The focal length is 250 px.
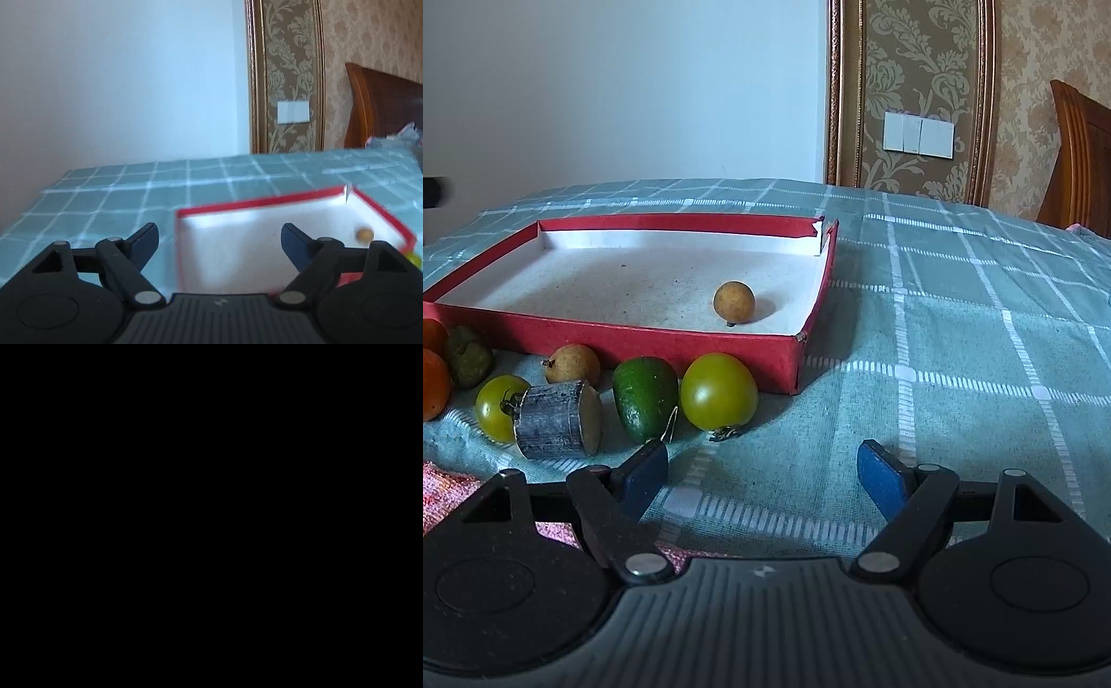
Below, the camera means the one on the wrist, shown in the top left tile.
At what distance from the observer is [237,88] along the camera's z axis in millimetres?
916

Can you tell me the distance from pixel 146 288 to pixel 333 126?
1.274 meters

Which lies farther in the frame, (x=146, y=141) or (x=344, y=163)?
(x=146, y=141)

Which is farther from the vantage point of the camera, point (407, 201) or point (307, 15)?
point (307, 15)

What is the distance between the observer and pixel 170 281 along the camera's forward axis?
270 mm

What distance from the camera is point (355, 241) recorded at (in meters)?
0.304

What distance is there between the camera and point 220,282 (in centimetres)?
26.3

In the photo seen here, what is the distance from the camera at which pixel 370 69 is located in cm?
109.3

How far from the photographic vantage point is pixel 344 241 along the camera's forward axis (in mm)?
311

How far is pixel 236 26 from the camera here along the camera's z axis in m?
0.827

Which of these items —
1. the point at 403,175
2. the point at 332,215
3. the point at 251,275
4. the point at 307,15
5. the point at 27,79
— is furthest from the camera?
the point at 307,15

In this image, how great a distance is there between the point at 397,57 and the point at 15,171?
2263 millimetres

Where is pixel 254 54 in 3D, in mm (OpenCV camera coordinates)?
(156, -425, 813)

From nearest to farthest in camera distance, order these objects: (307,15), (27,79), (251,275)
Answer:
(251,275) < (27,79) < (307,15)

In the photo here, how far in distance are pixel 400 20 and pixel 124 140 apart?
2022 mm

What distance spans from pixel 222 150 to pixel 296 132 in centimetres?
32.3

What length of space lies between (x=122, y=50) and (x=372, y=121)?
119.4 cm

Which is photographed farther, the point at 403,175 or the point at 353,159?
the point at 353,159

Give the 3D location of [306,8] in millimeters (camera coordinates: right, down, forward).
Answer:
(403, -701, 836)

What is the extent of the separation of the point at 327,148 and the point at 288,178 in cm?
76.1

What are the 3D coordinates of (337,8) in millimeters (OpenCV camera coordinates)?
(647, -849, 943)

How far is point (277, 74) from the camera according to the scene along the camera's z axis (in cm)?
87.8

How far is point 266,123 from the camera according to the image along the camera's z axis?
0.921 metres
